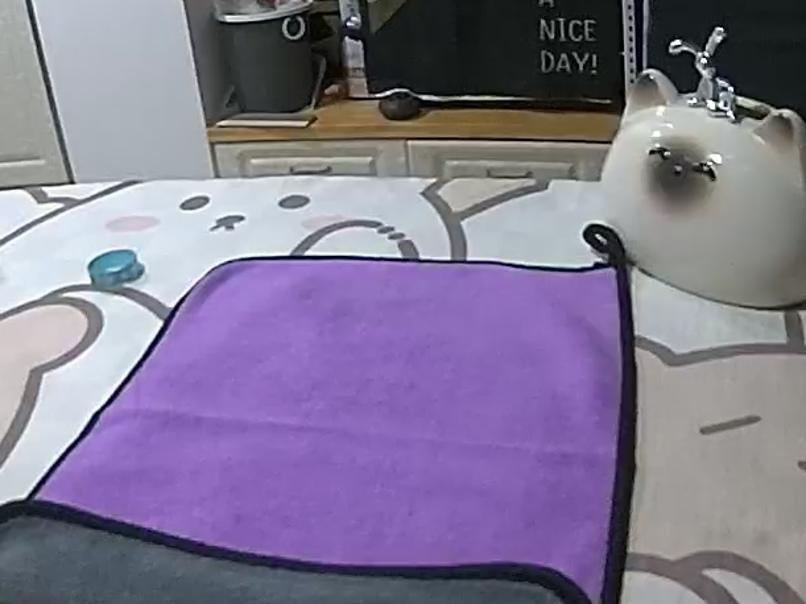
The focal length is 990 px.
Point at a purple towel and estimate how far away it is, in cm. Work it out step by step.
Pixel: (409, 430)
Edges: (78, 439), (630, 480)
Size in pixels = sqrt((630 - 78)**2 + (480 - 439)**2) = 554 px
True size ~ 29.4 cm
Depth = focal length * true size / size in pixels = 990 * 29.4 / 554 = 52.5 cm
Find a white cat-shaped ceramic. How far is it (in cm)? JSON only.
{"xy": [724, 198], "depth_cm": 54.2}
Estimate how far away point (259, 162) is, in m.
2.42
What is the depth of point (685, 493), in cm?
45.0
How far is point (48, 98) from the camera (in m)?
2.47
